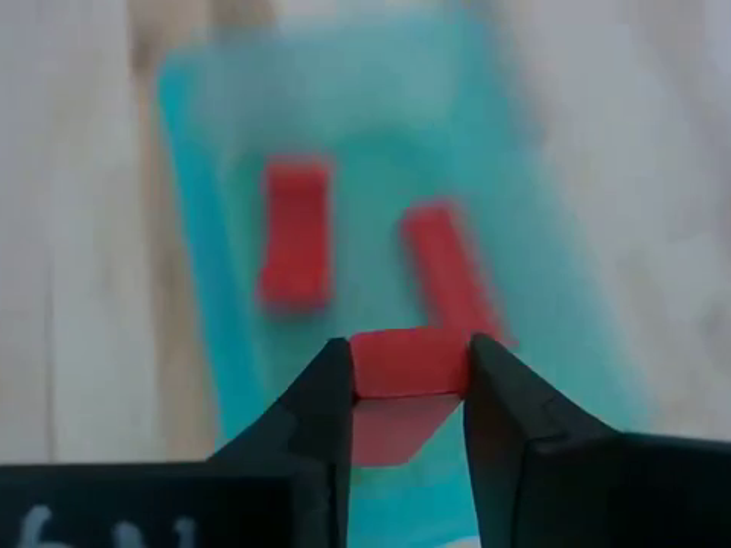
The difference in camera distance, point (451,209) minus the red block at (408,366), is 13.4 cm.
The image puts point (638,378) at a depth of 22.5 cm.
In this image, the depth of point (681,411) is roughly 22.2 cm.
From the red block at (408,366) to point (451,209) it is 14.5 cm.
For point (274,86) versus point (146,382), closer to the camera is point (146,382).
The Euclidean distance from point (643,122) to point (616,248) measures 7.5 cm.
